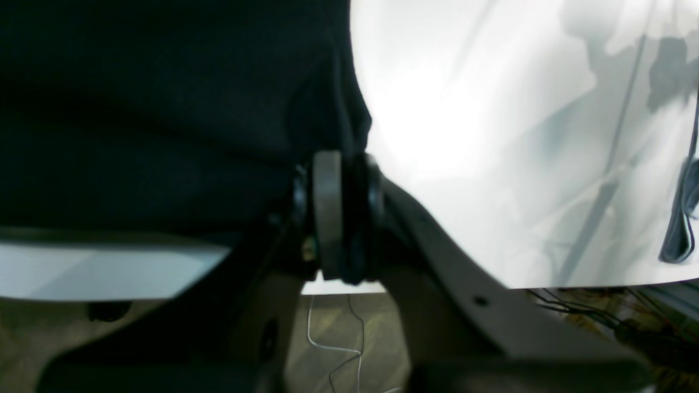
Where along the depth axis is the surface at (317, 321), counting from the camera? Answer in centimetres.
Estimated at 101 centimetres.
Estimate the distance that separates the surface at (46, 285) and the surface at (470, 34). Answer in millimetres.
Estimated: 231 millimetres.
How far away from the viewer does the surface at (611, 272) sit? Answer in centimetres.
The depth is 25 centimetres.
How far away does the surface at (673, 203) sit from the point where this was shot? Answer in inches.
Maybe 10 inches.
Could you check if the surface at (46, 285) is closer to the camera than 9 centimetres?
No.
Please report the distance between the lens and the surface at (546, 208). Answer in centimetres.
21 centimetres.
